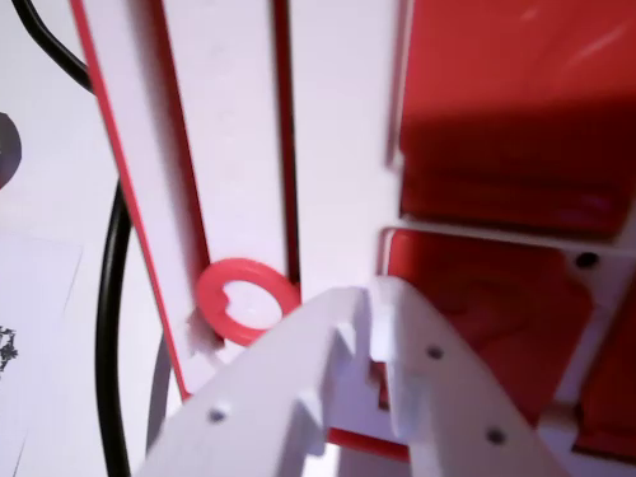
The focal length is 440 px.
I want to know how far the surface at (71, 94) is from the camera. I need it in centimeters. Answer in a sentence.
The z-distance from the camera to the surface at (71, 94) is 13.7 cm.
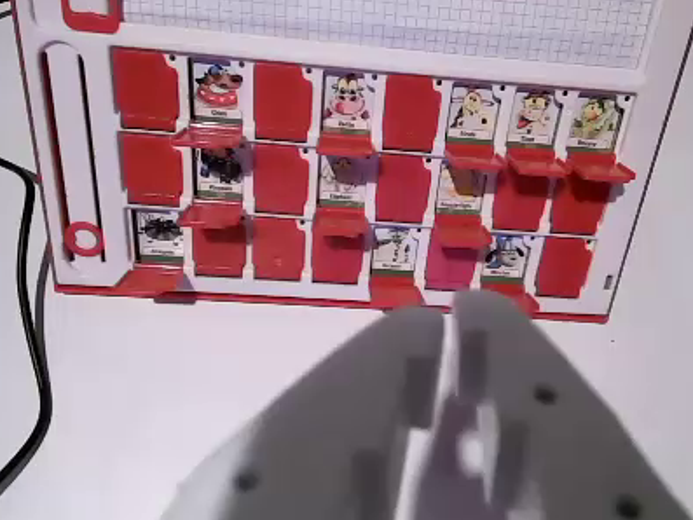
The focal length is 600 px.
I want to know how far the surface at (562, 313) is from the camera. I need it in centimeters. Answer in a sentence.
The z-distance from the camera to the surface at (562, 313) is 34.9 cm.
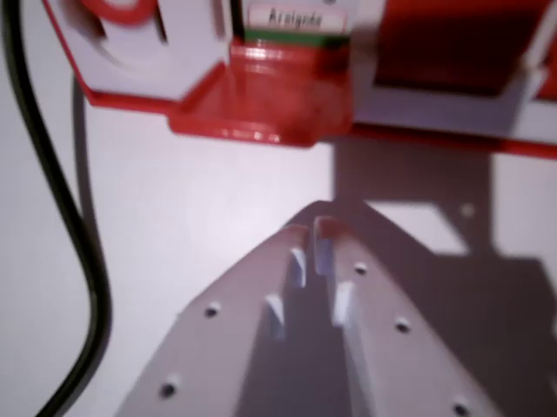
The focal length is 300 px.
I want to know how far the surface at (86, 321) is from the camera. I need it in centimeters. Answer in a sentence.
The z-distance from the camera to the surface at (86, 321) is 9.4 cm.
